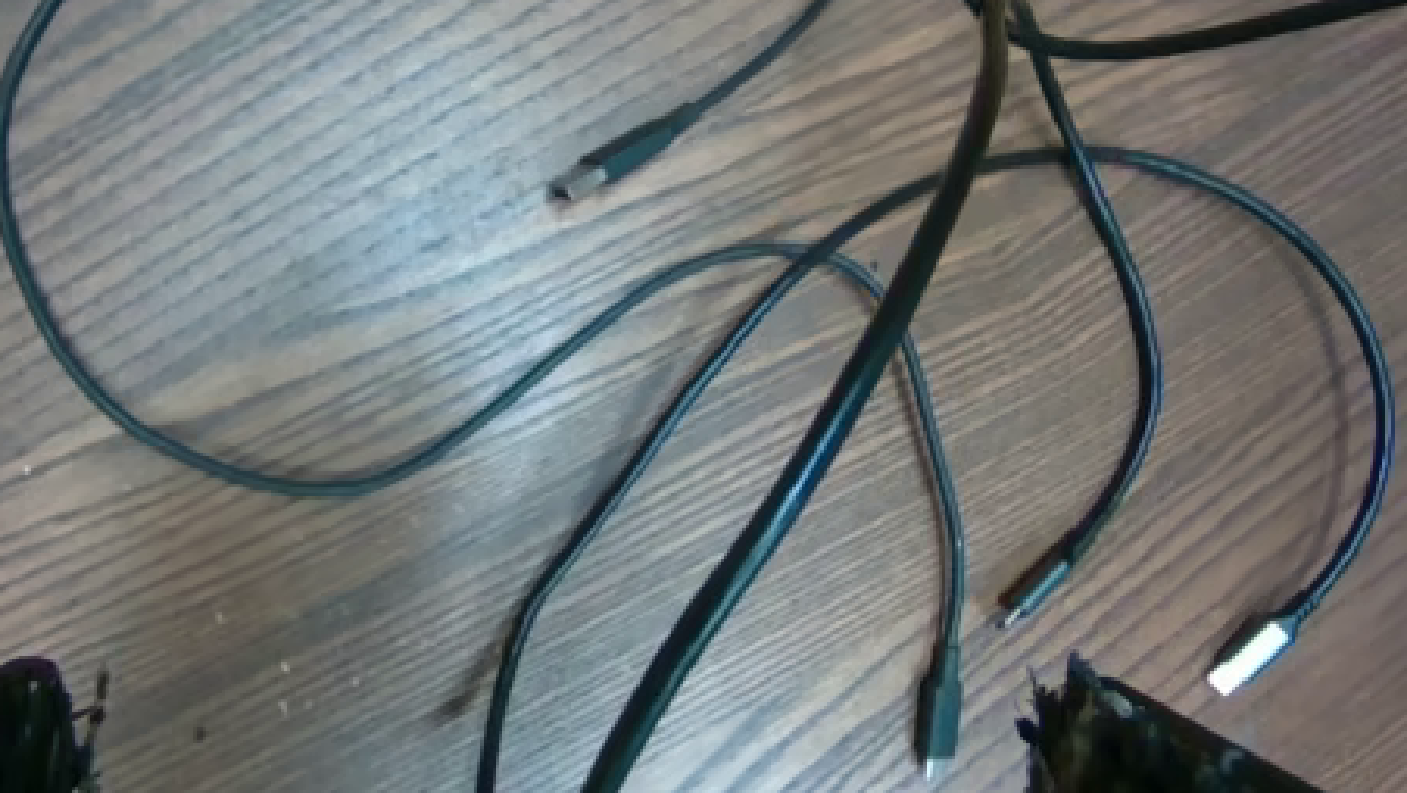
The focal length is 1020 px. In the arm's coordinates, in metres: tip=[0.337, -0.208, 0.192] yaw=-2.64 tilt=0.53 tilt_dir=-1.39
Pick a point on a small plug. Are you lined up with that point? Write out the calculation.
Small plug: at (1268, 635)
Where the gripper would land: (443, 511)
Offset right in the picture ≈ 0.270 m
Offset up in the picture ≈ -0.043 m
Picture right, in the arm's axes = (cos(yaw), sin(yaw)) = (cos(-2.64), sin(-2.64)) = (-0.877, -0.481)
Picture up, in the arm's axes = (-sin(yaw), cos(yaw)) = (0.481, -0.877)
Move = offset right · picture right + offset up · picture up = 0.270 · (-0.877, -0.481) + (-0.043) · (0.481, -0.877) = (-0.257, -0.092) m
Target = tip + move = (0.337, -0.208) + (-0.257, -0.092) = (0.080, -0.300) m
Length of the move = √((-0.257)² + (-0.092)²) = 0.273 m
Lined up (within 0.02 m)? 0.273 ≥ 0.02, so no
